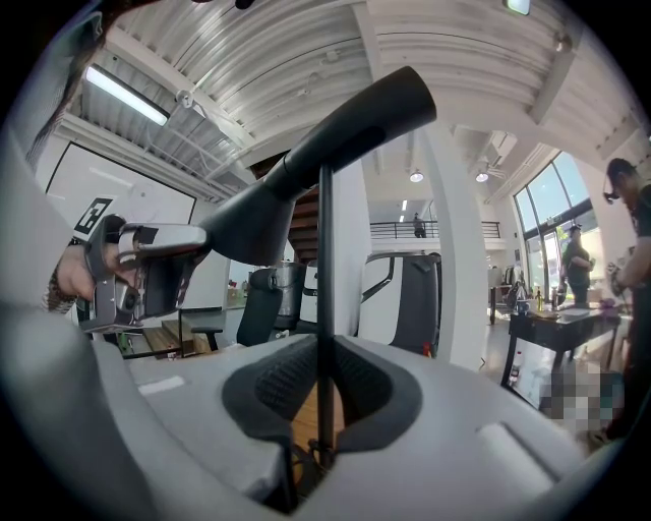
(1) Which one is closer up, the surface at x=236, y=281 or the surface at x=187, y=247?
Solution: Looks like the surface at x=187, y=247.
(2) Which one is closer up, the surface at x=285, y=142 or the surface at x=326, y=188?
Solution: Looks like the surface at x=326, y=188.
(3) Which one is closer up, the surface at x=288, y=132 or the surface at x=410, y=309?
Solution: Looks like the surface at x=410, y=309.
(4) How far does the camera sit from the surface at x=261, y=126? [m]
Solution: Looks like 1.49m.
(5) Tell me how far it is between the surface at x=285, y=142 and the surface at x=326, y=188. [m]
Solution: Just about 1.99m.
